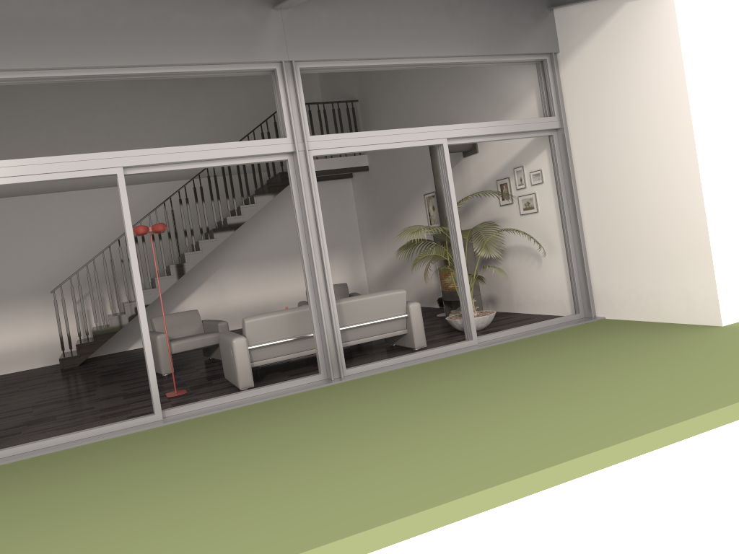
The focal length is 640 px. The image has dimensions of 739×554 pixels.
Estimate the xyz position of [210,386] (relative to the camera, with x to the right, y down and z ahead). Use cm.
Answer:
(-170, 143, 684)

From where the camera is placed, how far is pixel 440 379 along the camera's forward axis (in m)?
5.48

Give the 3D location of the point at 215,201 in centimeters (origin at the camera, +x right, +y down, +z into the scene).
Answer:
(-300, -99, 1243)

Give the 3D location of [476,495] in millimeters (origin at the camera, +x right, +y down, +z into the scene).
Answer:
(507, 1150, 3026)

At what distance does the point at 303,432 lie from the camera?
14.8 feet

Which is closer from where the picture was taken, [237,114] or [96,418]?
[96,418]

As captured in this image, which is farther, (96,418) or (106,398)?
(106,398)

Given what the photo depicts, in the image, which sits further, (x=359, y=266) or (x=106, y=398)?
(x=359, y=266)

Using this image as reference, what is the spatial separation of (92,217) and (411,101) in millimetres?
6094

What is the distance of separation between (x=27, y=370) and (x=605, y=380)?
32.7ft

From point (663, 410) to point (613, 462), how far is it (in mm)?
653

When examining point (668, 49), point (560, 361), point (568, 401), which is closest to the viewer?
point (568, 401)

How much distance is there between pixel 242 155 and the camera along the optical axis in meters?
5.87

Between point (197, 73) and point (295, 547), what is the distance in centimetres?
440

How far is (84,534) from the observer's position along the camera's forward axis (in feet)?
10.7

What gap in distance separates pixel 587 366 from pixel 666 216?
206cm

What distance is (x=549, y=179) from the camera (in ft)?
25.5

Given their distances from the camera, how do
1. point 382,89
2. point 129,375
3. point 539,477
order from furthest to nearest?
point 382,89
point 129,375
point 539,477

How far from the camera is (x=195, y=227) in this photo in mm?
12266

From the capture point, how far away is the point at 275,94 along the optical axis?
6187mm

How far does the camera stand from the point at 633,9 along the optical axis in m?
6.26

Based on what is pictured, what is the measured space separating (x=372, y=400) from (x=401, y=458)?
4.81 ft

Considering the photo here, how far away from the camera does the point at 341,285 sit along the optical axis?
32.2ft
